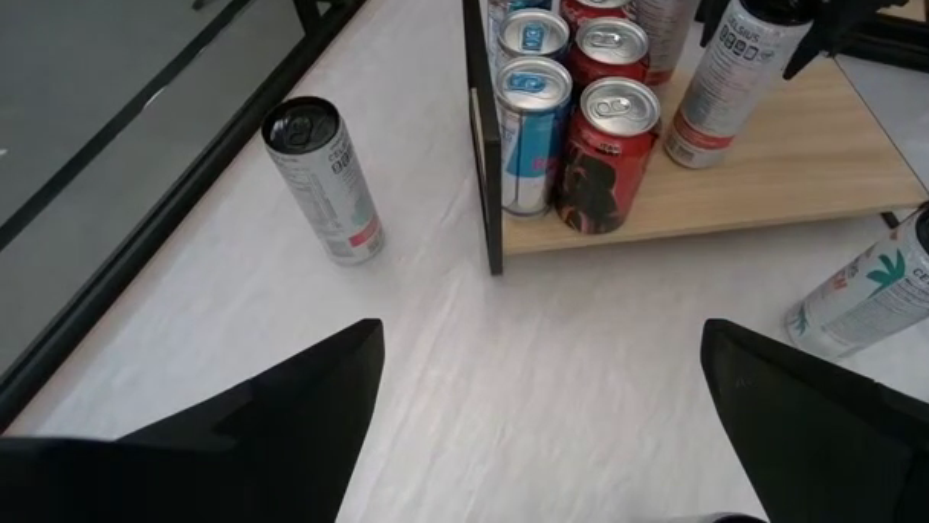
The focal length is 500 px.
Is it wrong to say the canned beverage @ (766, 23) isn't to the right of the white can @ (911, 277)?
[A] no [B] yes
[A] no
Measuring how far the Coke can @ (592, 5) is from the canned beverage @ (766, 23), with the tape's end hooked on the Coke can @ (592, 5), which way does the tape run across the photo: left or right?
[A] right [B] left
[A] right
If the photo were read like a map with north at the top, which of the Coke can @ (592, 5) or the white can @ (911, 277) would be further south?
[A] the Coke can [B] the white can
[B] the white can
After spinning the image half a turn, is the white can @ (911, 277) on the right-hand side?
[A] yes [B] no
[B] no
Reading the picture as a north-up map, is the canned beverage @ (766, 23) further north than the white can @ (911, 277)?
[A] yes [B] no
[A] yes
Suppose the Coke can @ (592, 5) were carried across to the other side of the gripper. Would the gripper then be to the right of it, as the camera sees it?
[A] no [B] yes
[B] yes
